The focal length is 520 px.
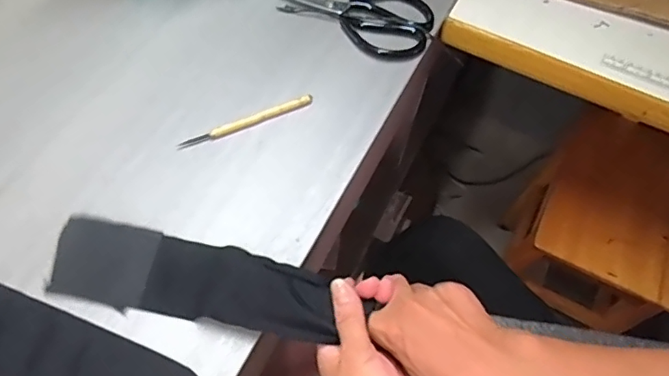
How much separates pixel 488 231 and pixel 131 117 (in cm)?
99.5

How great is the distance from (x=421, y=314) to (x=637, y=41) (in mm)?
454

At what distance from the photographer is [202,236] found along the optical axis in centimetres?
47.2

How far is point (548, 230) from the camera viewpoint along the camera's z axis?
2.764 ft

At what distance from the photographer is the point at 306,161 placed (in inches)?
20.81

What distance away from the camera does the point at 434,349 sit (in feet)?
1.192

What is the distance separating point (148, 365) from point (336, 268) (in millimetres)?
619

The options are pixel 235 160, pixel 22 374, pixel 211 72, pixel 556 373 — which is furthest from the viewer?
pixel 211 72

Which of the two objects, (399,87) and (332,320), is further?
(399,87)

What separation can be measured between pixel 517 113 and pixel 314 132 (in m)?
0.931

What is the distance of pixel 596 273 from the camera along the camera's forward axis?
0.829m

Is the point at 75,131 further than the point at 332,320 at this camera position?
Yes

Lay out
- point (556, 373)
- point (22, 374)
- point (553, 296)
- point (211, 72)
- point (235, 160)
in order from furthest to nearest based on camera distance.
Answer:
point (553, 296) > point (211, 72) > point (235, 160) > point (22, 374) > point (556, 373)

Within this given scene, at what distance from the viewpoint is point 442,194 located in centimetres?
129.1

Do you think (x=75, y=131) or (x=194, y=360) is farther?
(x=75, y=131)

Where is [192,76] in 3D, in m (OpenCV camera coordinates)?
(-0.156, -0.122, 0.568)

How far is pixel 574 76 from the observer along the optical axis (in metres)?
0.610

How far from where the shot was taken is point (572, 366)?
1.143 ft

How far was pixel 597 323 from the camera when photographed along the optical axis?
0.981 m

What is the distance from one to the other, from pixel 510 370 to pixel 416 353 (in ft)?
0.202

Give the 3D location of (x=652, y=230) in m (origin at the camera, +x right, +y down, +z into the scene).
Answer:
(0.503, 0.067, 0.865)

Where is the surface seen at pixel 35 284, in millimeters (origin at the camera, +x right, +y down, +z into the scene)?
(-262, 85, 441)

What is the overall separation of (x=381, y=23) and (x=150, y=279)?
38.2 centimetres
